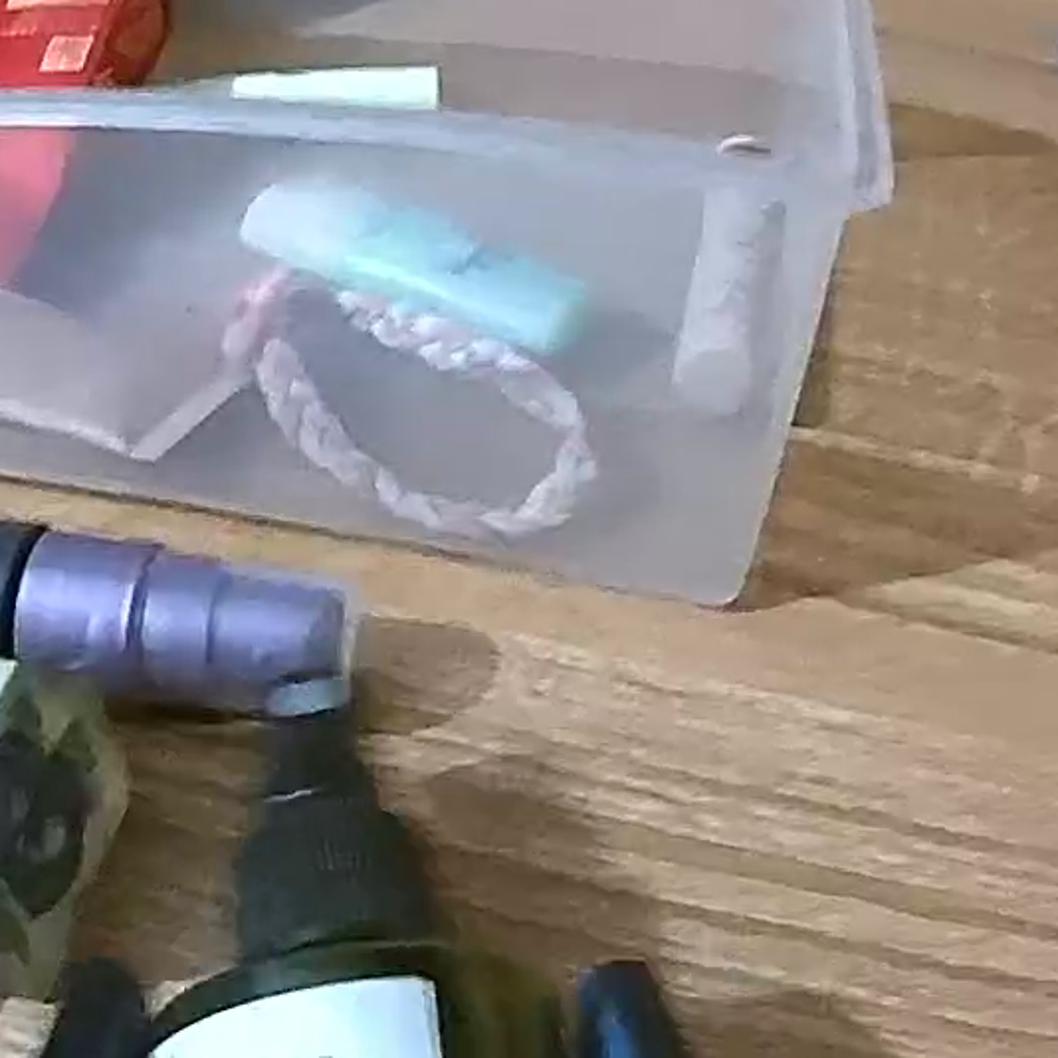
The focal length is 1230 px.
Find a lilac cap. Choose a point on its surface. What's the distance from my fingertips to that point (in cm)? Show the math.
Where the fingertips would meet: pixel (362, 1033), depth ≈ 12.9 cm
Lilac cap: pixel (137, 619), depth ≈ 15.8 cm
Forward = object depth - fingertip depth = 15.8 - 12.9 = 2.9 cm
Right of the fingertips ≈ -2.9 cm
Down from the fingertips ≈ -4.7 cm
Total distance = √(forward² + right² + down²) = √(2.9² + (-2.9)² + (-4.7)²) = 6.2 cm
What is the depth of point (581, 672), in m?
0.17
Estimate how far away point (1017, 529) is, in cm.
18.3
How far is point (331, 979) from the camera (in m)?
0.10
